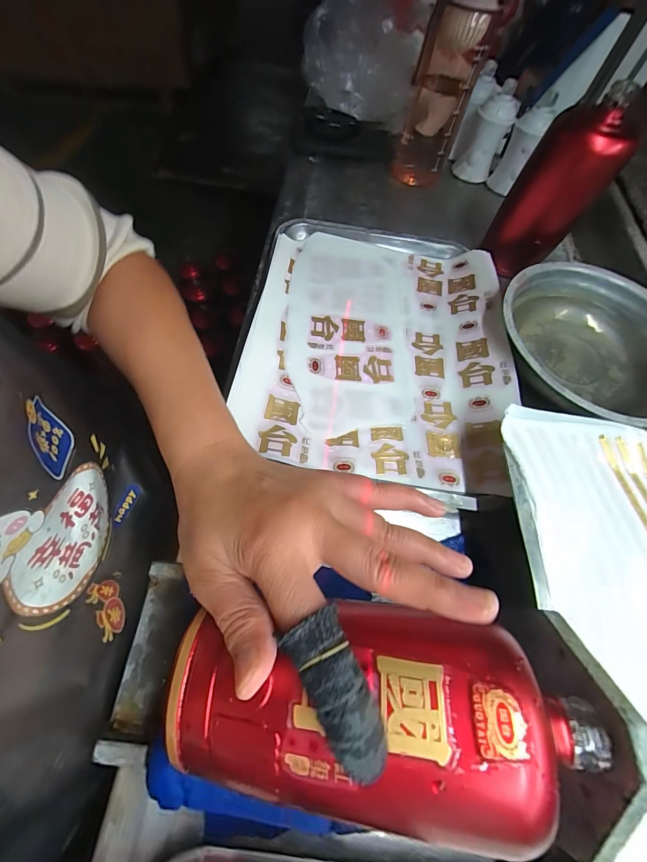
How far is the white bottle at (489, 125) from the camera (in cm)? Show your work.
Edges: (513, 79), (465, 182)
Physical size ≈ 17.7 cm
Size in pixels = √((513 - 465)² + (182 - 79)²) = 114 px
Focal length ≈ 350 px
Depth = focal length · physical size / size in pixels = 350 · 17.7 / 114 = 54.3 cm
